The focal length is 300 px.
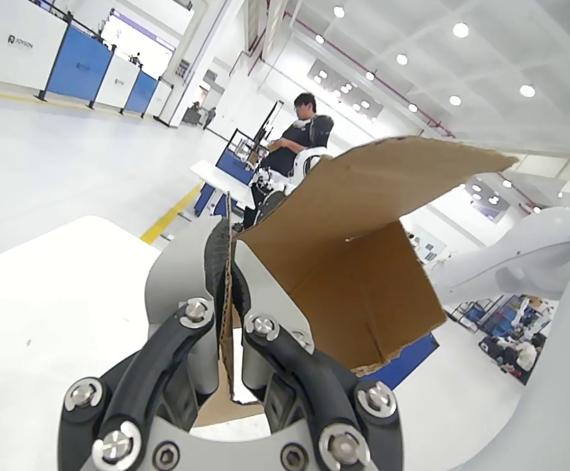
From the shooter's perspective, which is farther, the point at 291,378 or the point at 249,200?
the point at 249,200

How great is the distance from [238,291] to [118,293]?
51.7 cm

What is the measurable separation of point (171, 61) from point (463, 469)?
7.072 m

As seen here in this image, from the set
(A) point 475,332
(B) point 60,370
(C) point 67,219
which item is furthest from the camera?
(A) point 475,332

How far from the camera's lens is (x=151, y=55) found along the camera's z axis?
5.753 metres

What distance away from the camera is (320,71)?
7.013m

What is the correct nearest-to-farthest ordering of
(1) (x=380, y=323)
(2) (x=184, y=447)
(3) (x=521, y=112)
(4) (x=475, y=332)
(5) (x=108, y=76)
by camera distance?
(2) (x=184, y=447) < (1) (x=380, y=323) < (5) (x=108, y=76) < (3) (x=521, y=112) < (4) (x=475, y=332)

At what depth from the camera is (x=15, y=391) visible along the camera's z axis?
0.904ft

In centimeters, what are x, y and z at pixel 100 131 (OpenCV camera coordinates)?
(-255.5, -146.4, 384.5)

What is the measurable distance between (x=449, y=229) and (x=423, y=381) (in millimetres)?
4412

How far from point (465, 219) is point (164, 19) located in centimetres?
752.5

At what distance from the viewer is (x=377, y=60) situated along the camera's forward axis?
665.4 cm

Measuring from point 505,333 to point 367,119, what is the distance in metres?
5.208

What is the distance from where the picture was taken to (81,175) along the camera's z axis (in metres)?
2.459

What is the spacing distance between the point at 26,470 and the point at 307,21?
8175 mm

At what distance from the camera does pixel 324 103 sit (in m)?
7.136

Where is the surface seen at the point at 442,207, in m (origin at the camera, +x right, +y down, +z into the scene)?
(3.404, -0.615, 7.259)

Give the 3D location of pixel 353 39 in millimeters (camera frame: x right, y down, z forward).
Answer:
(1362, -3938, 6415)

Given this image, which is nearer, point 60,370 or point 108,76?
point 60,370

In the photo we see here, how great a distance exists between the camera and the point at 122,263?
0.606m

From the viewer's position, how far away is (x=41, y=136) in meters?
2.594

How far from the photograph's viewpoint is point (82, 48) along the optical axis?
3759mm

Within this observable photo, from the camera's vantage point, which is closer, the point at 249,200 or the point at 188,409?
the point at 188,409
